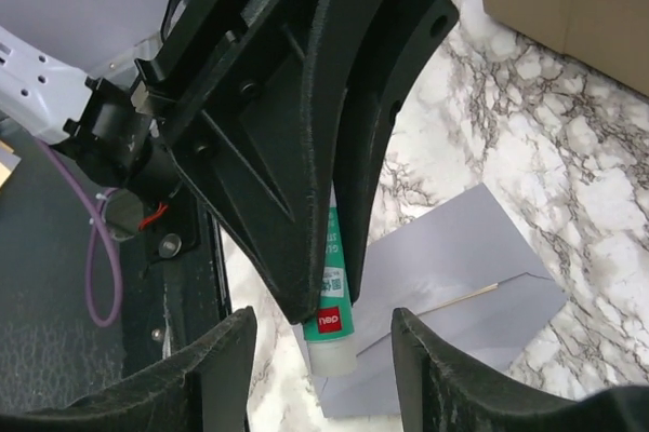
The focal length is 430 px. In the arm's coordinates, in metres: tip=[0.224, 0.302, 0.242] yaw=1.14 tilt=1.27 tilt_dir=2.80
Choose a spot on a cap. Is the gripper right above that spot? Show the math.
Cap: pixel (333, 356)
Spot straight below the gripper: (322, 317)
Offset right in the image ≈ 0.001 m
Offset up in the image ≈ -0.012 m
Image right, in the arm's axes = (cos(yaw), sin(yaw)) = (cos(1.14), sin(1.14)) = (0.418, 0.909)
Image up, in the arm's axes = (-sin(yaw), cos(yaw)) = (-0.909, 0.418)
Move = offset right * image right + offset up * image up = 0.001 * (0.418, 0.909) + (-0.012) * (-0.909, 0.418) = (0.011, -0.004) m
New position = tip + move = (0.224, 0.302) + (0.011, -0.004) = (0.235, 0.298) m
Length of the move = sqrt(0.011^2 + (-0.004)^2) = 0.012 m
Lined up (within 0.02 m)? 0.012 < 0.02, so yes
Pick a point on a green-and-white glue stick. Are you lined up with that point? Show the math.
Green-and-white glue stick: pixel (329, 332)
Spot straight below the gripper: (322, 317)
Offset right in the image ≈ 0.001 m
Offset up in the image ≈ -0.004 m
Image right, in the arm's axes = (cos(yaw), sin(yaw)) = (cos(1.14), sin(1.14)) = (0.418, 0.909)
Image up, in the arm's axes = (-sin(yaw), cos(yaw)) = (-0.909, 0.418)
Move = offset right * image right + offset up * image up = 0.001 * (0.418, 0.909) + (-0.004) * (-0.909, 0.418) = (0.004, -0.001) m
New position = tip + move = (0.224, 0.302) + (0.004, -0.001) = (0.228, 0.301) m
Length of the move = sqrt(0.004^2 + (-0.001)^2) = 0.004 m
Lined up (within 0.02 m)? 0.004 < 0.02, so yes
